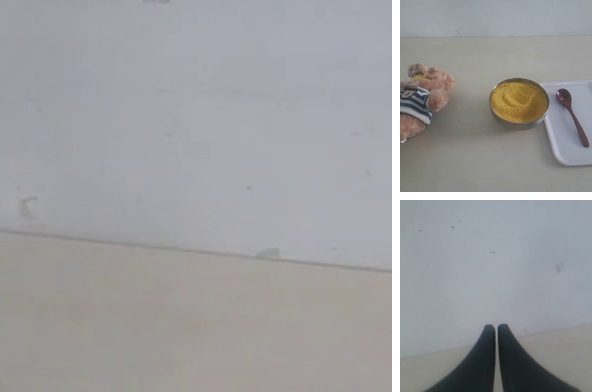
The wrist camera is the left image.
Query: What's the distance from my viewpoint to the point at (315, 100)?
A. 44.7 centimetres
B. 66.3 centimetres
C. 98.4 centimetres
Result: B.
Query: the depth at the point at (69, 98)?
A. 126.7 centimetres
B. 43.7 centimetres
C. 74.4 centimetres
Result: C.
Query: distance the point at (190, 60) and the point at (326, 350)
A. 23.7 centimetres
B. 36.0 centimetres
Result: A.
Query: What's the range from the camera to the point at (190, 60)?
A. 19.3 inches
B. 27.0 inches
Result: B.
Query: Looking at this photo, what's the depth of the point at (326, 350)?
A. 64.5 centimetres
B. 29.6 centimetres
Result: A.
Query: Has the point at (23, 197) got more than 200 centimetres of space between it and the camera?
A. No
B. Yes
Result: A.
